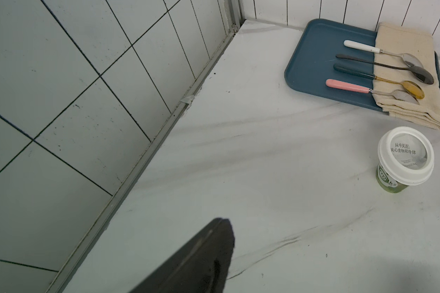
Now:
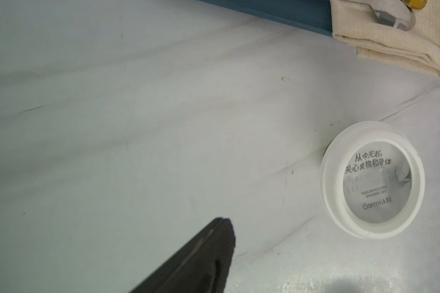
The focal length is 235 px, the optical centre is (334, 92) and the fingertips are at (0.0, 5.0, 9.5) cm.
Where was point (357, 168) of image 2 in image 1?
[396, 150]
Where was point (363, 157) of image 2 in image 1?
[399, 146]
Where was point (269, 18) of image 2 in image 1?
[344, 102]
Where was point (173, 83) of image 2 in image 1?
[297, 128]
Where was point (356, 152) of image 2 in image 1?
[394, 140]
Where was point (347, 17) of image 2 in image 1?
[382, 98]
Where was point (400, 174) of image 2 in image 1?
[421, 156]
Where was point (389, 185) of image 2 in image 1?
[415, 160]
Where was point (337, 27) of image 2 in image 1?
[377, 100]
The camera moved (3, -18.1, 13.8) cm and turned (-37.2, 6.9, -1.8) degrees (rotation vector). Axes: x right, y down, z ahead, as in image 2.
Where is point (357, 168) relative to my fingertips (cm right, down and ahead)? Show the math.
Same point in image 1: (396, 150)
Lens distortion: small
With the camera's turn undone = (396, 150) rotated by (37.2, -6.9, 1.8) degrees = (369, -7)
Parallax in y = -7 − 168 = -175 px
Pixels from centre = -7 − 92 = -99 px
Depth = (focal length × move down − pixels from centre × move ahead) ÷ parallax = (235 × (-18.1) − (-99) × 13.8) ÷ (-175) = (-4253.5 − (-1366.2)) ÷ (-175) = -2887.3 ÷ (-175) = 16.5 cm
Right of the camera ≈ 1.6 cm
Down from the camera ≈ 5.0 cm
From the fingertips = (right, down, depth) − fingertips = (1.6, 5.0, 16.5) − (0.0, 5.0, 9.5) = (1.6, 0.0, 7.0) cm
If I closed now, would that point be between the fingertips? no
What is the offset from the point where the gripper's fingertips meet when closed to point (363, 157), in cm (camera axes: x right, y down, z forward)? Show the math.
Same point in image 1: (399, 146)
Lens distortion: small
With the camera's turn undone = (399, 146) rotated by (37.2, -6.9, 1.8) degrees = (372, -12)
Parallax in y = -12 − 157 = -169 px
Pixels from centre = -12 − 92 = -104 px
Depth = (focal length × move down − pixels from centre × move ahead) ÷ parallax = (235 × (-18.1) − (-104) × 13.8) ÷ (-169) = (-4253.5 − (-1435.2)) ÷ (-169) = -2818.3 ÷ (-169) = 16.7 cm
Right of the camera ≈ 2.1 cm
Down from the camera ≈ 4.3 cm
From the fingertips = (right, down, depth) − fingertips = (2.1, 4.3, 16.7) − (0.0, 5.0, 9.5) = (2.1, -0.7, 7.2) cm
If I closed now, would that point be between the fingertips? no
